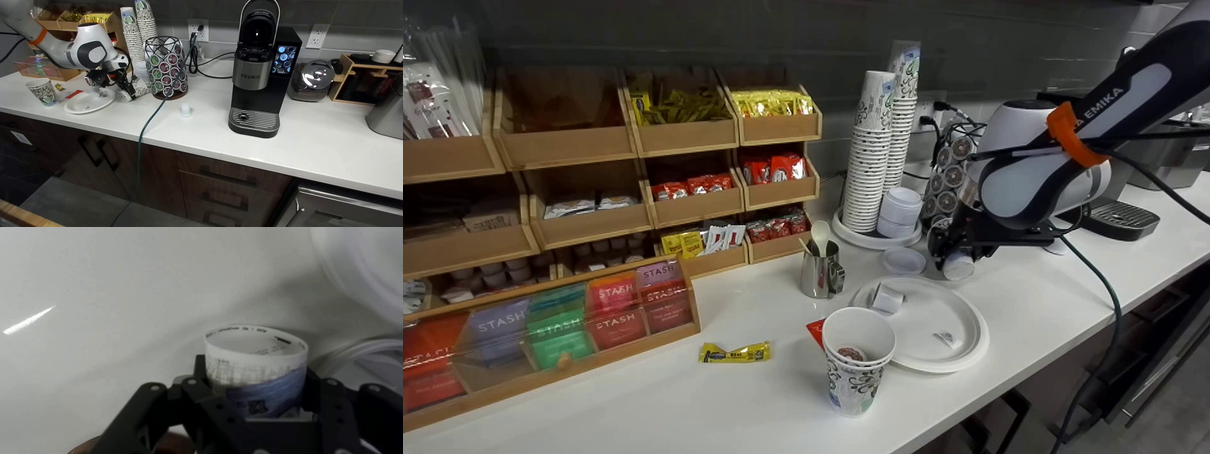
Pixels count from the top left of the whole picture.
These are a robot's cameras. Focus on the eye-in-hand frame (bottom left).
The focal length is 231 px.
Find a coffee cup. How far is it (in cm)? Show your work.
Position in the image: (257, 365)
Edge pixels: (206, 372), (306, 372)
Span in pixels = 306 − 206 = 100 px
Actual span ≈ 5.6 cm
Depth = focal length × actual span ÷ span in pixels = 231 × 5.6 ÷ 100 = 12.9 cm
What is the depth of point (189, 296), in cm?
15.5
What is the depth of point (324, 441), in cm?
7.4
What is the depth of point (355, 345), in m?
0.166
